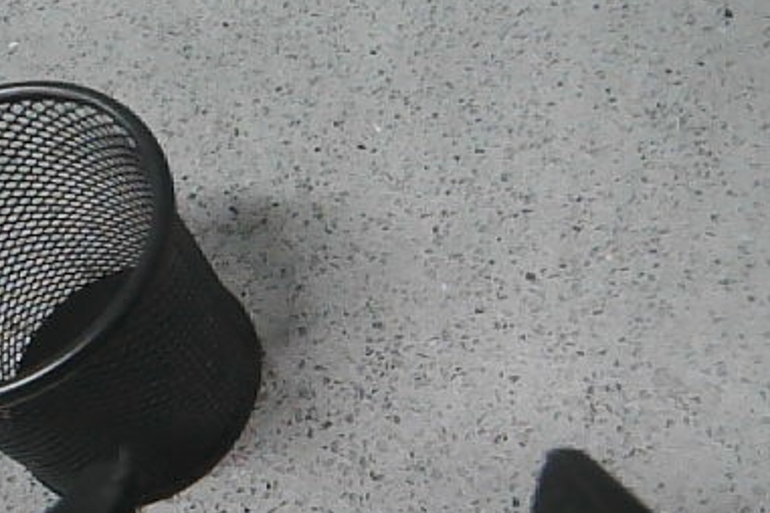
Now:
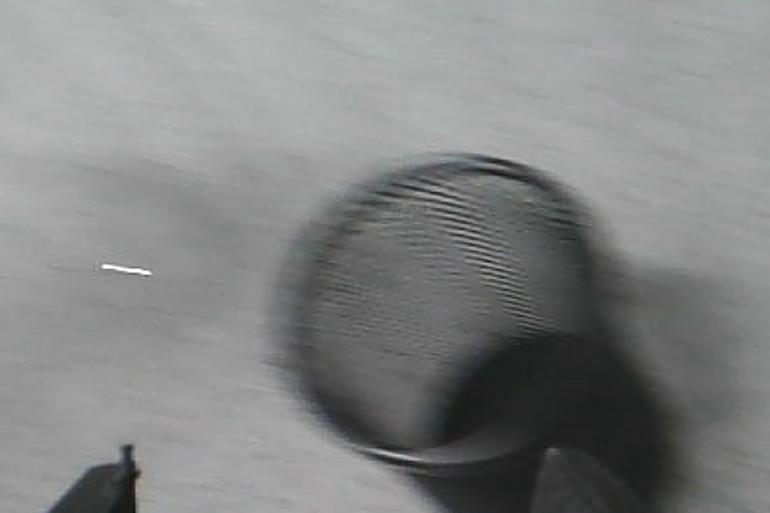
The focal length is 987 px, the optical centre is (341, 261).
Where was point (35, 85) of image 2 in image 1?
out of view
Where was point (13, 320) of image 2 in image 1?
out of view
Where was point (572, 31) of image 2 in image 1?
out of view
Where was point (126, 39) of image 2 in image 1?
out of view
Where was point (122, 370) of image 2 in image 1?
out of view
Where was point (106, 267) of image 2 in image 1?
out of view
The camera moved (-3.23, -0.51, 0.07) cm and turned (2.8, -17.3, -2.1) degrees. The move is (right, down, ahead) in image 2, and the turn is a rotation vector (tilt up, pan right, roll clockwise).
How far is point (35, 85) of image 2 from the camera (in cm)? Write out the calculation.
Same point in image 1: out of view, so can't triangulate
Depth by eye ≈ 57.0 cm
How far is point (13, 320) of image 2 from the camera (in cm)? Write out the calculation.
Same point in image 1: out of view, so can't triangulate
Depth by eye ≈ 46.6 cm
